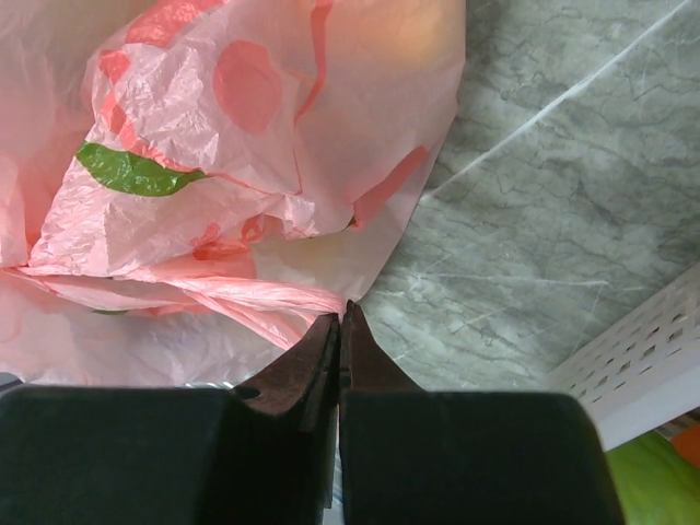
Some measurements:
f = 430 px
Check whether the distance from the camera to the spot at column 504, row 155 is below 6in. Answer: no
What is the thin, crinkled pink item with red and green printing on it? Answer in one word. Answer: Bag
closer to camera: the spot at column 513, row 381 or the spot at column 524, row 220? Answer: the spot at column 524, row 220
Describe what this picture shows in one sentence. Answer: A dark gripper has its tips at the twisted part of a pink plastic bag lying on a grey-green marbled surface, with a white perforated container at the right.
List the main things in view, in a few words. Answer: Plastic bag, gripper jaws, marbled surface, white perforated container, green object
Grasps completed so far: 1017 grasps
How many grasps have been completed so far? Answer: So far, 1017 grasps have been completed.
how far away is the spot at column 253, row 289 from the camera in this shot Answer: 5.6in
What's the z-distance of the spot at column 430, row 117 from the camera? Answer: 6.8in
